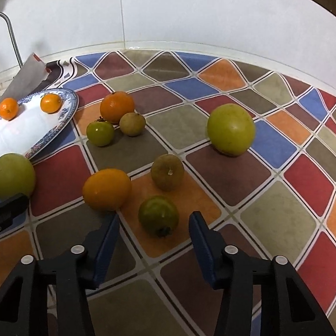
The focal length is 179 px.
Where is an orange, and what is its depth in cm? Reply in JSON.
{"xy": [106, 189], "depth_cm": 12.3}
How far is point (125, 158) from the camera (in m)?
0.175
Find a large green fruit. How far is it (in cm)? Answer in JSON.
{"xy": [12, 175], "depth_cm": 11.6}
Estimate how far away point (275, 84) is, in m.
0.264
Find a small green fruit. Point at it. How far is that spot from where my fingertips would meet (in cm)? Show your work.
Where the fingertips would meet: at (155, 216), depth ~ 12.9 cm
Small green fruit: at (158, 215), depth ~ 11.2 cm
Ahead = object depth - fingertip depth = 11.2 - 12.9 = -1.7 cm
Right of the fingertips ~ 0.2 cm
Down from the fingertips ~ -0.5 cm
Total distance = sqrt(ahead**2 + right**2 + down**2) = sqrt((-1.7)**2 + 0.2**2 + (-0.5)**2) = 1.8 cm
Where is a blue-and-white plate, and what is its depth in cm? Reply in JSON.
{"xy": [6, 139], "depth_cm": 20.9}
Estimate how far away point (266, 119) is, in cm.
22.0
